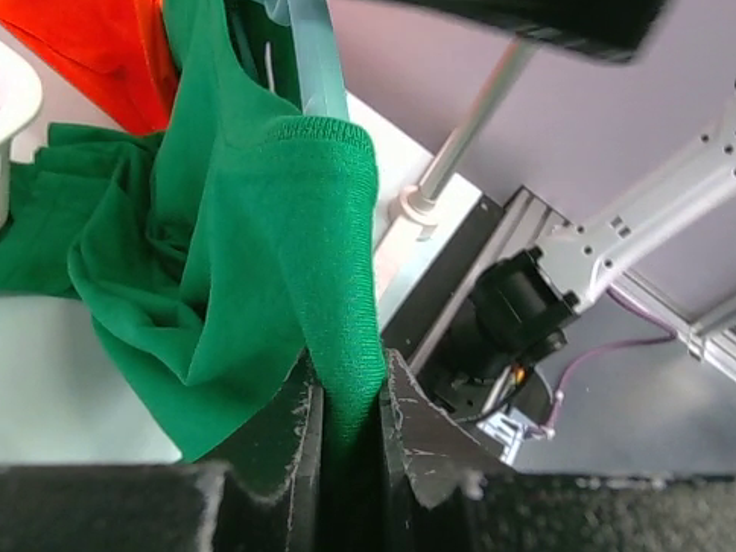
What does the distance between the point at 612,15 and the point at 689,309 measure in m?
0.766

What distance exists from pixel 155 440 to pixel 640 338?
0.580 m

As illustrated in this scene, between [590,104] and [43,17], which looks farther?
[590,104]

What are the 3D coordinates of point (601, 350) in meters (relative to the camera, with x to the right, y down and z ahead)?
(0.272, 0.087, 0.692)

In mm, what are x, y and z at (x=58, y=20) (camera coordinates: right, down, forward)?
(-336, -277, 643)

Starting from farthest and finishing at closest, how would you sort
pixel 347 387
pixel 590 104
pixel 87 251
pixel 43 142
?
1. pixel 590 104
2. pixel 43 142
3. pixel 87 251
4. pixel 347 387

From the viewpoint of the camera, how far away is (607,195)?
30.39 inches

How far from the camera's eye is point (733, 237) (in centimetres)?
72.6

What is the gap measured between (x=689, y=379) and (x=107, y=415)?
65.8 centimetres

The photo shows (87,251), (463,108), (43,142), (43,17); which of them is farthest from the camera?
(463,108)

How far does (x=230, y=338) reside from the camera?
186 mm

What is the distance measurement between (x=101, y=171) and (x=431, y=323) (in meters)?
0.346

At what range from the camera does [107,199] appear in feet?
1.518

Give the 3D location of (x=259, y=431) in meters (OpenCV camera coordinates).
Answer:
(-0.017, 0.024, 0.092)

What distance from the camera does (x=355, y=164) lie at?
0.127m

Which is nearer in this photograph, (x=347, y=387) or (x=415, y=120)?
(x=347, y=387)

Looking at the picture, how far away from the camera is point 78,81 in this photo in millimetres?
610

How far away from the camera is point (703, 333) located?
786 mm

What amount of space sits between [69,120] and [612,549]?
2.128 feet

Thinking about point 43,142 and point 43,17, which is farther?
point 43,17

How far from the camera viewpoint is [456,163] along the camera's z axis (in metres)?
0.613

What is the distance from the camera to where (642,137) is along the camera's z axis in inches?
27.97

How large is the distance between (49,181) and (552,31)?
46.7cm
